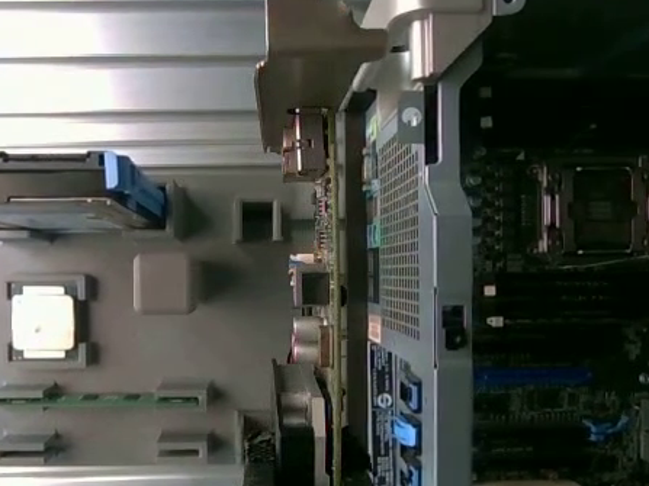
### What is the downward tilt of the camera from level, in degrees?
Approx. 84°

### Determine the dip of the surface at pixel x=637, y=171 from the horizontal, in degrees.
Approx. 6°

